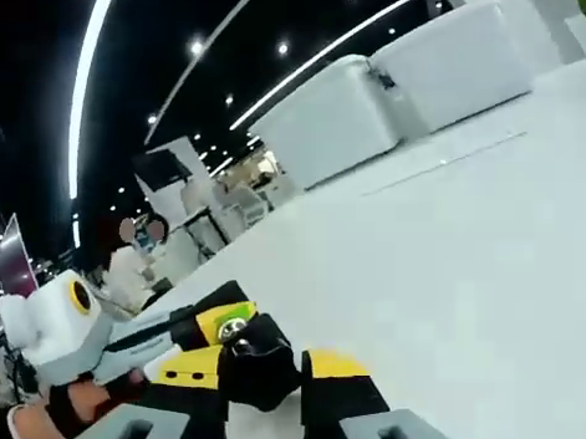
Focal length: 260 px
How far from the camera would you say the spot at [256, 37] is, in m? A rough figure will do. 3.28 metres
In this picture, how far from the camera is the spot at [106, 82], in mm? 2262 millimetres
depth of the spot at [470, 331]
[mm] 95 millimetres
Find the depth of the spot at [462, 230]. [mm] 172 millimetres
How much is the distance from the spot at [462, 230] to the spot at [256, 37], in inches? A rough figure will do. 166 inches
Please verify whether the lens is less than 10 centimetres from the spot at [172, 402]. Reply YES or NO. YES
